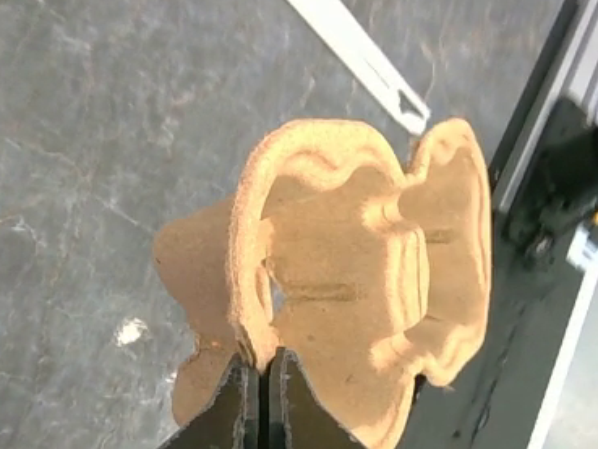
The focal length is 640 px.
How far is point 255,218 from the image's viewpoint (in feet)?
0.439

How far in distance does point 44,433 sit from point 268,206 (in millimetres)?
274

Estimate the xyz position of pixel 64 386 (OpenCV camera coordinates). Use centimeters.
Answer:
(-14.6, 10.0, 38.0)

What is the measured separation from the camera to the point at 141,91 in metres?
0.469

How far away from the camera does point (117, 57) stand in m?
0.469

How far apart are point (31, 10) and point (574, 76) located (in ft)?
1.799

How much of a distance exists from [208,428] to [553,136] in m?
0.626

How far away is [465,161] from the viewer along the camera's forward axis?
0.255m

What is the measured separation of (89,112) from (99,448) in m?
0.228

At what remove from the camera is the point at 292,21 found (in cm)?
55.5

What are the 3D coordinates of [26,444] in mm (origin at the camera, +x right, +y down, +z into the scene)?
(-162, 131, 360)

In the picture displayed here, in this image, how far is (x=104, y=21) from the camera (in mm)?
474

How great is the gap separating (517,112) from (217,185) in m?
0.340

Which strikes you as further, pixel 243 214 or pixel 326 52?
pixel 326 52

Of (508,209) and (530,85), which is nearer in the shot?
(508,209)

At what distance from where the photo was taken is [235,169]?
0.485m

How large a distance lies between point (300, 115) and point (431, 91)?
0.486ft

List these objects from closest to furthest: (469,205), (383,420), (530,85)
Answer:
(383,420) → (469,205) → (530,85)

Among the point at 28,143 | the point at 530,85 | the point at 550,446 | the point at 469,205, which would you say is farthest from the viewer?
the point at 530,85

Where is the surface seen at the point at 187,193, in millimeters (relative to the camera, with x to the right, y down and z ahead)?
(-81, -22, 460)

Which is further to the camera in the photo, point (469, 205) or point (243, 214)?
point (469, 205)

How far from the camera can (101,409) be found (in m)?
0.385

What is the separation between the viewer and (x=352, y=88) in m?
0.562
